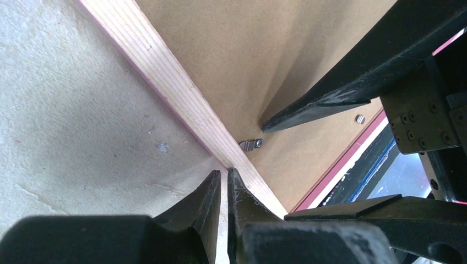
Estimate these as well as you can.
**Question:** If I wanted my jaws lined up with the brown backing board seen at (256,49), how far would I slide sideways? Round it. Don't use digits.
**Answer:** Right two centimetres

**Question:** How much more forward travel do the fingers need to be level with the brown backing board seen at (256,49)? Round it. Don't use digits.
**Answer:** Five centimetres

